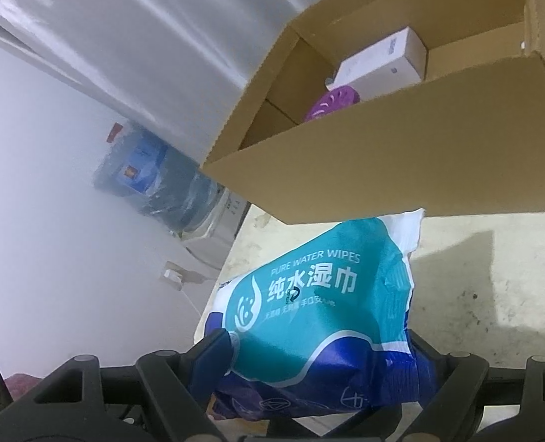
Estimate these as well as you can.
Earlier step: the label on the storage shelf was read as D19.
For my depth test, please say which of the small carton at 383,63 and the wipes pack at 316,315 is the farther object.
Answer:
the small carton
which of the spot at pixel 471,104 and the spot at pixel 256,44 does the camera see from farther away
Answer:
the spot at pixel 256,44
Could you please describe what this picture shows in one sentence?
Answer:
A teal and blue pack of water wipes is at a black gripper, near a large open cardboard box, with a water dispenser and its bottle by the wall in the background.
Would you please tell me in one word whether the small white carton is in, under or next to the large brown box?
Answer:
In
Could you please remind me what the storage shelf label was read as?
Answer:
It was D19.
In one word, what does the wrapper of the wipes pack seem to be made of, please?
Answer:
Plastic
